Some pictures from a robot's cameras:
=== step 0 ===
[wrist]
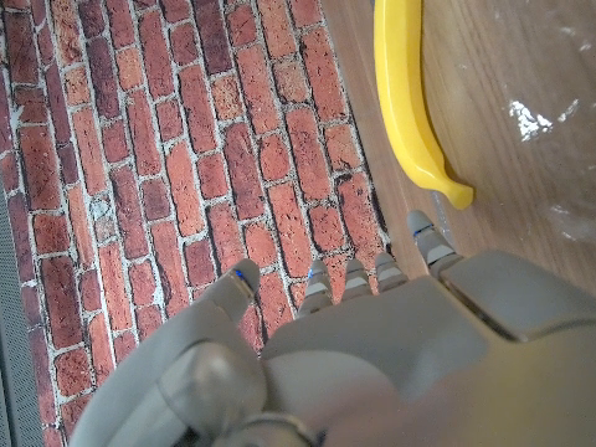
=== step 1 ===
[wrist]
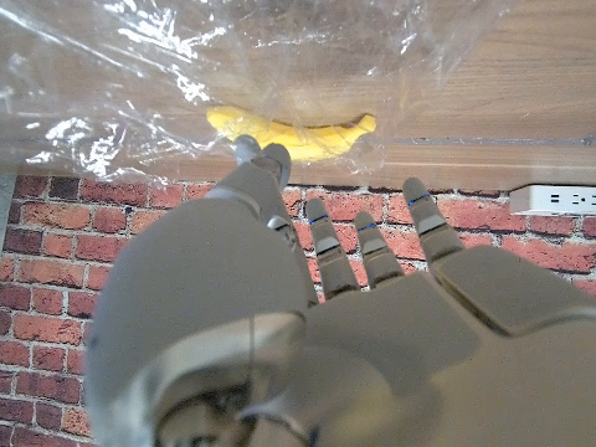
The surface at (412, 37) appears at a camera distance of 18 cm.
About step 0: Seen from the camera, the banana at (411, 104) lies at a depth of 22 cm.
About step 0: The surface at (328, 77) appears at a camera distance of 57 cm.
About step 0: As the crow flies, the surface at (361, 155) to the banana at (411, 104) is 33 cm.
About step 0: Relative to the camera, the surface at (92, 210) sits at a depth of 64 cm.
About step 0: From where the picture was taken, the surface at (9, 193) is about 66 cm away.
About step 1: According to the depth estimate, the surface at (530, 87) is 22 cm from the camera.
